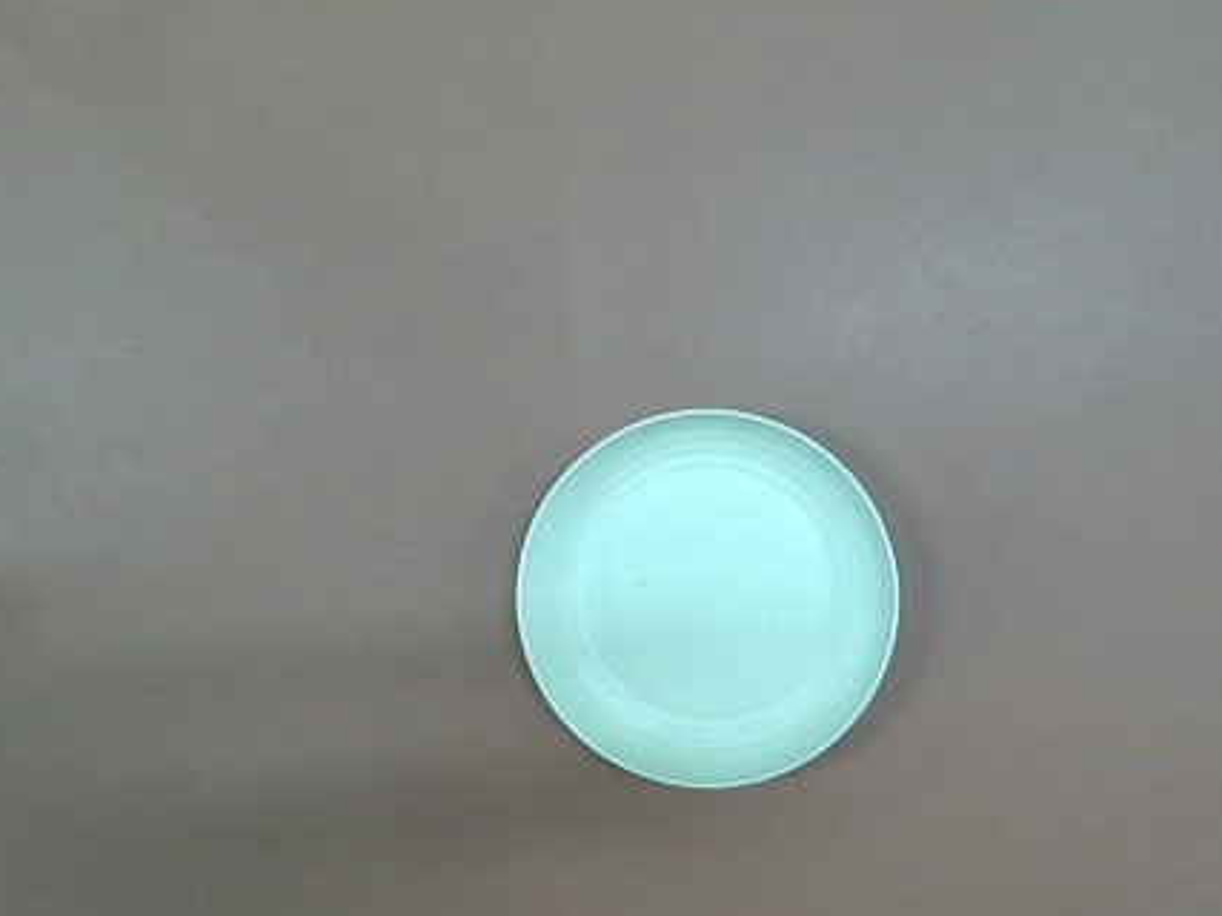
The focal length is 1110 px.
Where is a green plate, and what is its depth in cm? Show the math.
Position in the image: (708, 559)
Opposite edges: (519, 598), (897, 598)
Size in the image = 897 − 519 = 378 px
Physical size ≈ 22.2 cm
Distance = focal length × physical size ÷ size in the image = 1110 × 22.2 ÷ 378 = 65.2 cm
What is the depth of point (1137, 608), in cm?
66.3
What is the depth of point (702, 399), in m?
0.65
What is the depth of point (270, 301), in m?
0.65
